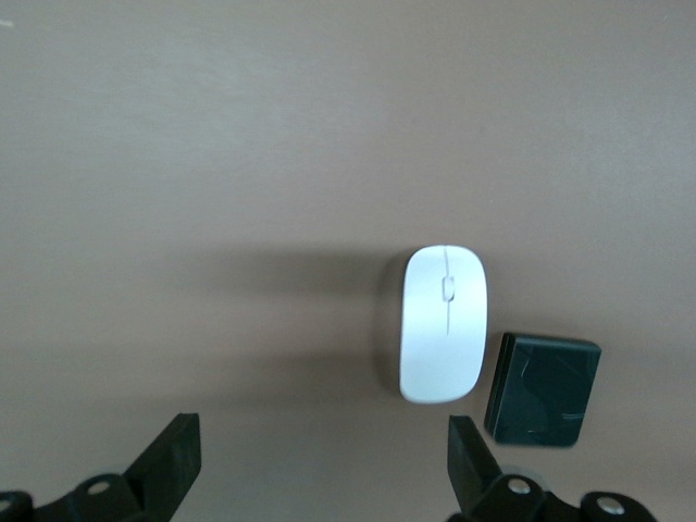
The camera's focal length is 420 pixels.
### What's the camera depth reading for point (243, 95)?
about 25.7 centimetres

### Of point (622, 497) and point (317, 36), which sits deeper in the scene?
point (317, 36)

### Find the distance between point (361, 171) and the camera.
about 27.7 centimetres

